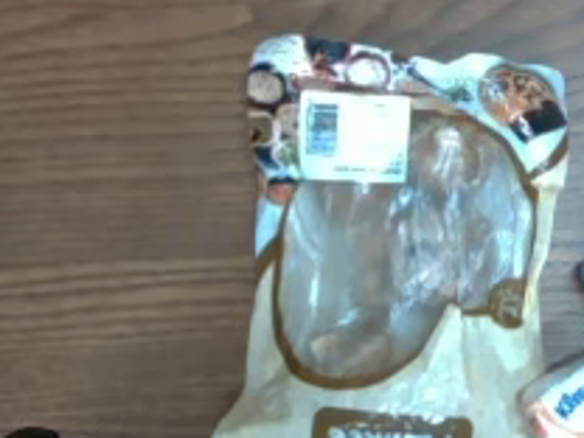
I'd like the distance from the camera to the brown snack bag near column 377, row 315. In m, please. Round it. Maybe 0.42 m.
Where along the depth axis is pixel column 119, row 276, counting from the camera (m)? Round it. Depth: 0.46 m.
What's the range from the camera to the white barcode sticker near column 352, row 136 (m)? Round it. The camera is 0.41 m from the white barcode sticker near column 352, row 136.
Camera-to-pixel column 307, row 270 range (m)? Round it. It's about 0.43 m away.
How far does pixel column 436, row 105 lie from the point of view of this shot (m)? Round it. It's about 0.41 m away.
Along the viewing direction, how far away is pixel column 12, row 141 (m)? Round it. Estimated at 0.48 m.
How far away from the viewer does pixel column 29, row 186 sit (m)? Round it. That's 0.47 m.
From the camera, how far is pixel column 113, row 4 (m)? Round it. That's 0.47 m.
